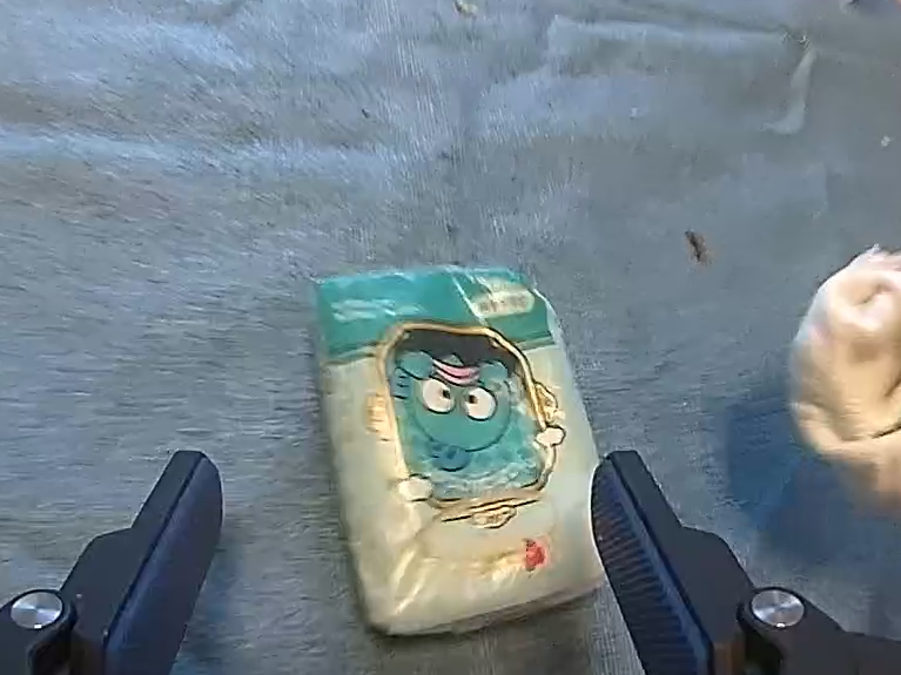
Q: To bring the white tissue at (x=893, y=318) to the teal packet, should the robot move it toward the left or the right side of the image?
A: left
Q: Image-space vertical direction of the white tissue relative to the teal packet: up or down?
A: up
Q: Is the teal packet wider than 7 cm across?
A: No.
